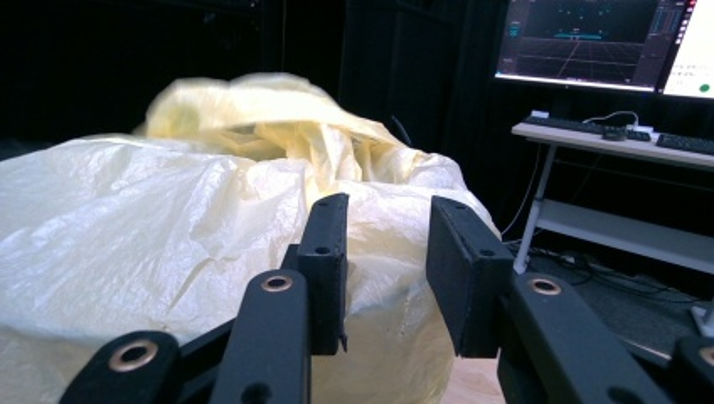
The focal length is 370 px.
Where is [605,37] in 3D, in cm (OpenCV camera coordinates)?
(97.0, -64.0, 141.3)

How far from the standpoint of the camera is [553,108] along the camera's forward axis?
5.347 feet

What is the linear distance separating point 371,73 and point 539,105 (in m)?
0.841

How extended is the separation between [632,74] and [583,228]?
2.190 ft

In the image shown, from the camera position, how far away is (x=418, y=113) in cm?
174.3

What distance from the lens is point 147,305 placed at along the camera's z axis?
0.101 m

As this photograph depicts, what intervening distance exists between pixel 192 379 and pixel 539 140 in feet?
4.844

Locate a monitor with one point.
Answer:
[590,42]

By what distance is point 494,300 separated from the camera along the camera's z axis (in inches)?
2.99

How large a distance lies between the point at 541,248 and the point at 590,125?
785 millimetres

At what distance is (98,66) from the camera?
980 mm

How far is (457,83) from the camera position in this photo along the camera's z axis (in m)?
1.973

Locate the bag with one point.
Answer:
(169,219)

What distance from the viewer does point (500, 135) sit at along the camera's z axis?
1.926m

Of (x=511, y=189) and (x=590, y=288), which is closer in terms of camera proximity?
(x=590, y=288)

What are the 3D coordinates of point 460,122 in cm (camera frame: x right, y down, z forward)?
(57.8, -44.3, 202.3)

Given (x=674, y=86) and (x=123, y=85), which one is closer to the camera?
(x=123, y=85)

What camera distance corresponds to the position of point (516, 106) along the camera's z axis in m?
1.855

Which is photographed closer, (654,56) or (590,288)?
(654,56)
